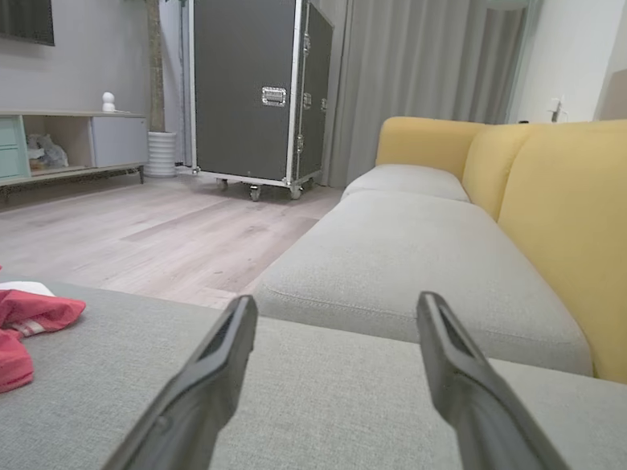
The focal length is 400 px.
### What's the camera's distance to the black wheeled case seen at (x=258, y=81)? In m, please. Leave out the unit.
2.617

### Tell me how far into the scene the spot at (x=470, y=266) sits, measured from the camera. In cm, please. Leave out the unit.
75.0

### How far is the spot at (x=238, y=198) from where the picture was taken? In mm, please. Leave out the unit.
2889

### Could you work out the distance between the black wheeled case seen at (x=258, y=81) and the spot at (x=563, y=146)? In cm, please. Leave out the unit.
202.7

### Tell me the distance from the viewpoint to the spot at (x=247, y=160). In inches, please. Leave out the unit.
109.0

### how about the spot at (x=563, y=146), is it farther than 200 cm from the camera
nope

